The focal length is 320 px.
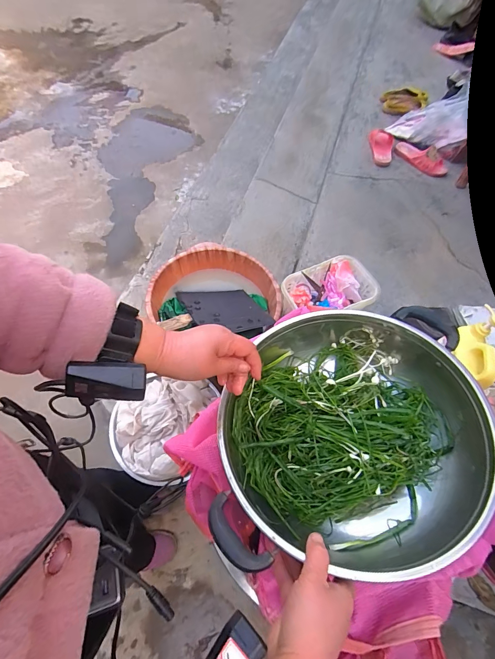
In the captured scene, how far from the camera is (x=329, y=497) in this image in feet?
1.354

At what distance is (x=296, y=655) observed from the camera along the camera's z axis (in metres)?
0.259

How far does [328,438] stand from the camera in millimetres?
458

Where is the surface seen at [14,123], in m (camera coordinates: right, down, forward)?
(-1.395, -1.235, 1.944)

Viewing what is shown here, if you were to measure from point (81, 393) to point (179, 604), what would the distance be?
1005mm

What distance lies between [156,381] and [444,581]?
0.785 meters

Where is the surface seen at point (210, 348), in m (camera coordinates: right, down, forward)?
(-0.041, 0.021, 0.360)

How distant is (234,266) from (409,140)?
3.238 ft

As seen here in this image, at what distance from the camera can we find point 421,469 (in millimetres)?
434

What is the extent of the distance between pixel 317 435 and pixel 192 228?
4.028 ft

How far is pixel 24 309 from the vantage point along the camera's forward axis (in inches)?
10.40

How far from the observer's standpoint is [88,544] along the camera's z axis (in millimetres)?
232

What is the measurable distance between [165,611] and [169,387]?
69.1 cm

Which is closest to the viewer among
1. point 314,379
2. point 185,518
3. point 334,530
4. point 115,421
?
point 334,530

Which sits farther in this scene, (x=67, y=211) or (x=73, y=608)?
(x=67, y=211)

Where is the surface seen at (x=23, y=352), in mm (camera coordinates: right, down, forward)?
(-189, 19, 274)

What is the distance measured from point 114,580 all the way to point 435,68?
2.349 m

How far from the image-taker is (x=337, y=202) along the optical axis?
1.174m

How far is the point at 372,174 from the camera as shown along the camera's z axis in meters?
1.247

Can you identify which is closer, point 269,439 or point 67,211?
point 269,439

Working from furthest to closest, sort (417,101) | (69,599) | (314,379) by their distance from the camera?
(417,101) > (314,379) > (69,599)

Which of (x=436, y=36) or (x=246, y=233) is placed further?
(x=436, y=36)

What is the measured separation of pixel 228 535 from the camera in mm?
347
